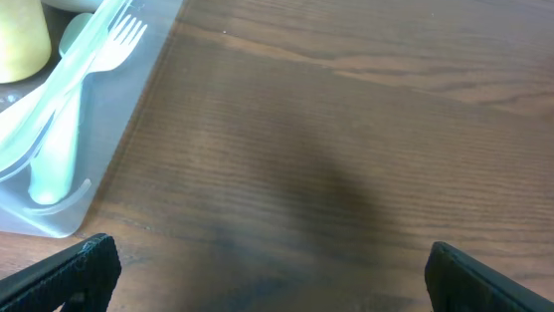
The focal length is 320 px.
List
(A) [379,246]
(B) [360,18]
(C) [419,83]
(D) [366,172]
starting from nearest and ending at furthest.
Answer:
(A) [379,246], (D) [366,172], (C) [419,83], (B) [360,18]

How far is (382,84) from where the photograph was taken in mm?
295

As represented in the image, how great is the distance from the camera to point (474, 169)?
261 mm

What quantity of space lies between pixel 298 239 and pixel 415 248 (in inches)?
3.08

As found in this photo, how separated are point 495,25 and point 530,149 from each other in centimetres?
18.9

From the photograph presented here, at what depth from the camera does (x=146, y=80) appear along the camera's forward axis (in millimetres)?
248

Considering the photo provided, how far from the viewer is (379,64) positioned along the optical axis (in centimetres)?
30.9

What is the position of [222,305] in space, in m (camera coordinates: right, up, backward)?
(-0.030, -0.081, -0.176)

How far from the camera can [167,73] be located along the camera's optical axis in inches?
10.03

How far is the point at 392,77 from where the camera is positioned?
303 millimetres

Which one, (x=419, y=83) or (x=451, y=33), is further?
(x=451, y=33)

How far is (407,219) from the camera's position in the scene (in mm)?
225

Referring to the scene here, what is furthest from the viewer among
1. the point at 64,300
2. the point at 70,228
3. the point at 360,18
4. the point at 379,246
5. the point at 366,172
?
the point at 360,18

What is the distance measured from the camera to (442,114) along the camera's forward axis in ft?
0.945

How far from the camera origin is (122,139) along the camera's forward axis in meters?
0.217

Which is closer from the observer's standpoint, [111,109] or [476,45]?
[111,109]

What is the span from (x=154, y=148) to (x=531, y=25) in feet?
1.551

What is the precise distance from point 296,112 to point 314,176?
0.058 m

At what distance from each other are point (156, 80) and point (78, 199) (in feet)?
0.351

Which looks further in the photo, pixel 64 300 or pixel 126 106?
pixel 126 106

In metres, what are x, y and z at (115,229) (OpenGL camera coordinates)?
(-0.094, -0.043, -0.185)

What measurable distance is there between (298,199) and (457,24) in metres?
0.310

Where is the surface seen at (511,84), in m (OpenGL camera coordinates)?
(0.240, 0.074, -0.333)
